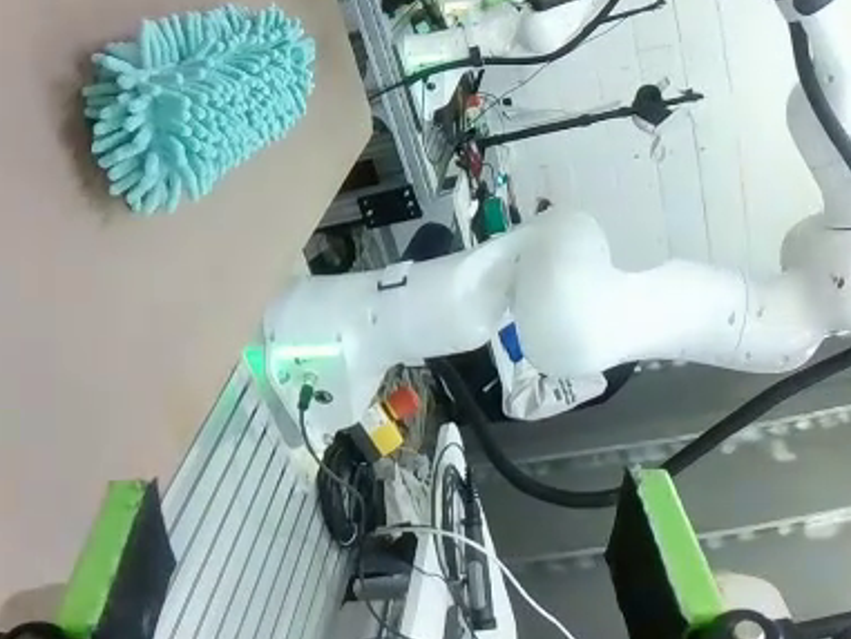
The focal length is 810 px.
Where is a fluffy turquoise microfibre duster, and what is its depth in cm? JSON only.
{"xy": [186, 99], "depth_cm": 44.8}
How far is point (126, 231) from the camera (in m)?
0.458
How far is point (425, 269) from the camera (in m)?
0.903
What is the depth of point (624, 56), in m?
2.929
